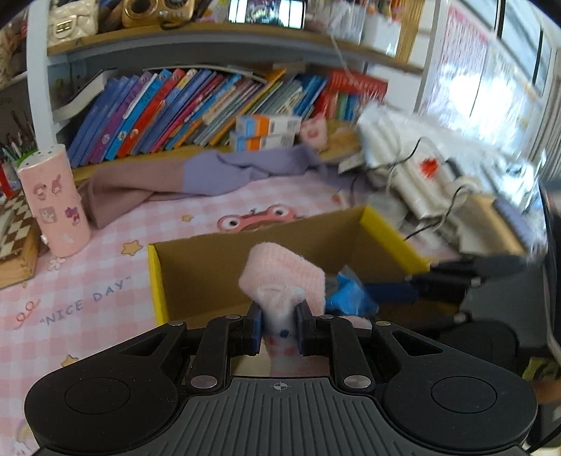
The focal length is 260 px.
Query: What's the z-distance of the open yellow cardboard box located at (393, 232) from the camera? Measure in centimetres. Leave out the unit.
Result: 24.8
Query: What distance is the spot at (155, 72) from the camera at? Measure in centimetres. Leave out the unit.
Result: 40.3
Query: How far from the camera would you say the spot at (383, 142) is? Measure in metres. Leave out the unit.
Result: 0.469
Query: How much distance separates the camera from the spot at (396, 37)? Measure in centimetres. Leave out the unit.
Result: 44.4
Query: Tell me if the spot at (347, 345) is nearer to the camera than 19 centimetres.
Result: yep
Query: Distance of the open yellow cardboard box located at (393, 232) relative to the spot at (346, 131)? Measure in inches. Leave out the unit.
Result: 18.1
